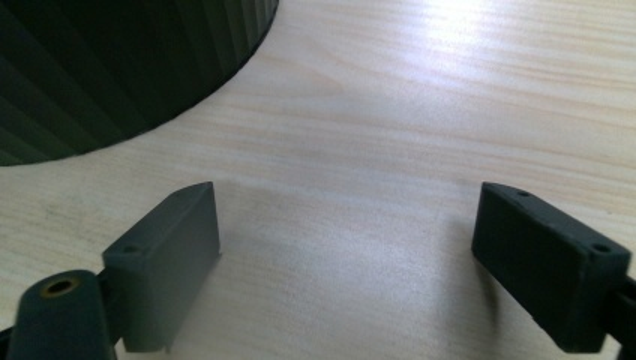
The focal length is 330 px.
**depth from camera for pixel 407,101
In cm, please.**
Maybe 13.2 centimeters.

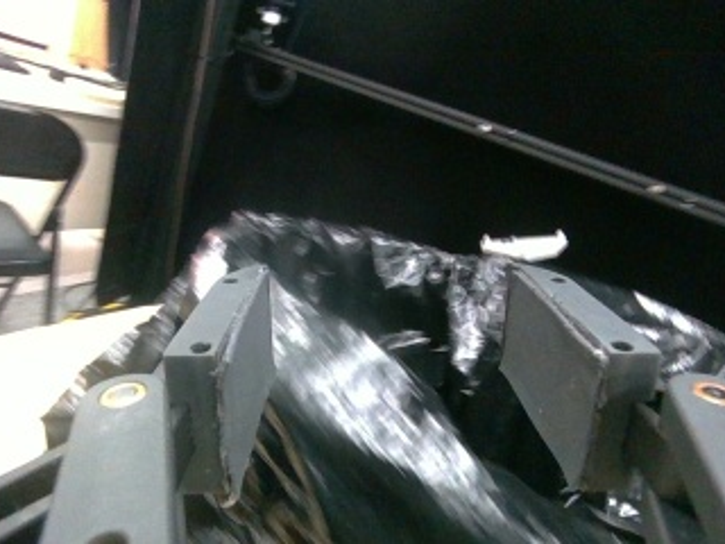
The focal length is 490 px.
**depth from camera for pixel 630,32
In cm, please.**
Maybe 109.9 centimeters.

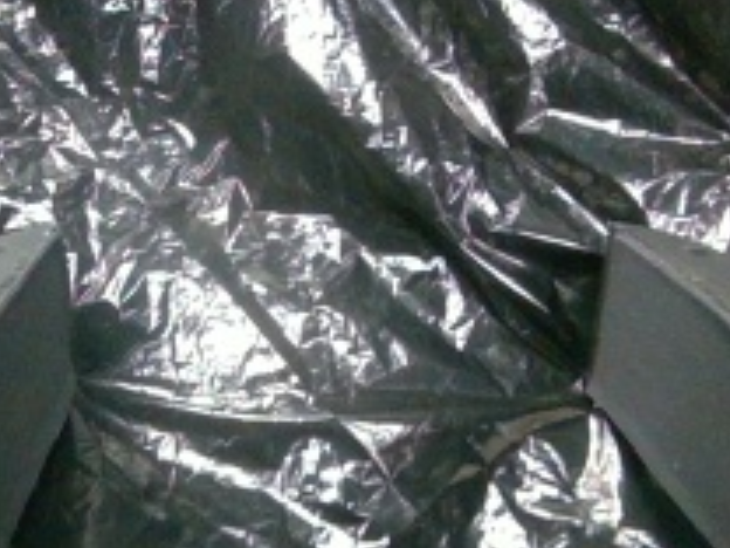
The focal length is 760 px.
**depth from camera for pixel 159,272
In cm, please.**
Maybe 10.4 centimeters.

